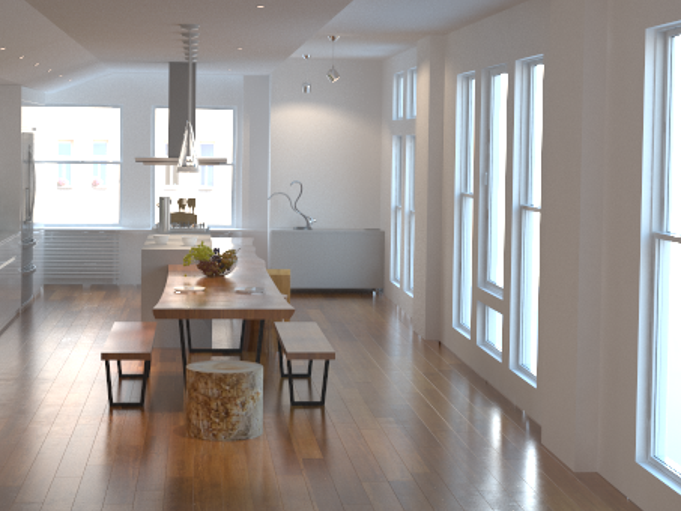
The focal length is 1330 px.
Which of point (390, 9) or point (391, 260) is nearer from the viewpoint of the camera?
point (390, 9)

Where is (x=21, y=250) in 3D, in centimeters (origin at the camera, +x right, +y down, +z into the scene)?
(-320, -6, 1337)

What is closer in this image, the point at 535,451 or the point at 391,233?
the point at 535,451

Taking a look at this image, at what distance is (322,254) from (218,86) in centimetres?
247

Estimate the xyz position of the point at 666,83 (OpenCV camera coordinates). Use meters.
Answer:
(1.58, -0.84, 6.44)

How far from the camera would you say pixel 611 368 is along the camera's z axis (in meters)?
7.01

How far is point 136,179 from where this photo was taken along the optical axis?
15928mm

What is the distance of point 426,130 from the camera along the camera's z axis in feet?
39.0

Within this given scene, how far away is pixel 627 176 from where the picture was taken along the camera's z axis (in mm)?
6725

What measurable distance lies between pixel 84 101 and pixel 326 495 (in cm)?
1002

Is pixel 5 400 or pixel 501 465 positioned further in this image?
pixel 5 400

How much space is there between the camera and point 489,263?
10218 millimetres

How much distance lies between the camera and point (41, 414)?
28.0ft

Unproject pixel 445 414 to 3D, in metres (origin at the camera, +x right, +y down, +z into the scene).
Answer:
(0.68, 1.03, 8.72)

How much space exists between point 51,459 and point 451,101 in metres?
5.32

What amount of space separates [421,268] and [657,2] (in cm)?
602

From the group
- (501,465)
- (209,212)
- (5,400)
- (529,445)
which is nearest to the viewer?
(501,465)

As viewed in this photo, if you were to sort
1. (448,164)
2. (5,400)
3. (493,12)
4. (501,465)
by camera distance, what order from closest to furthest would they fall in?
1. (501,465)
2. (5,400)
3. (493,12)
4. (448,164)

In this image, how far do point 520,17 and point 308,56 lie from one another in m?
6.02

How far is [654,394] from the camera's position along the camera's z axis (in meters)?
6.56

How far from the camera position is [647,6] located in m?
6.42

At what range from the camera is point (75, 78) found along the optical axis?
574 inches

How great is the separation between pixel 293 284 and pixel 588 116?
8.46m
